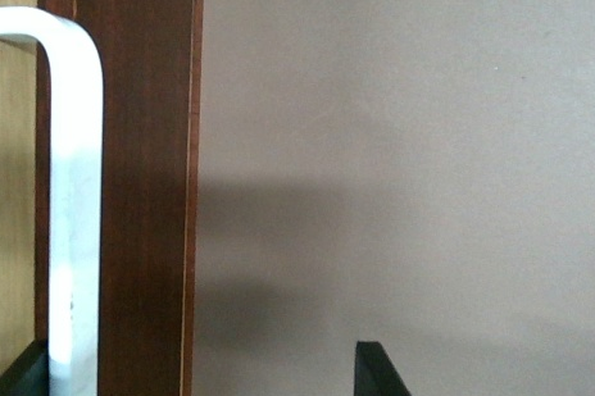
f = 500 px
[INFO] TCP centering move for the handle: 33 mm to the left, 99 mm up.
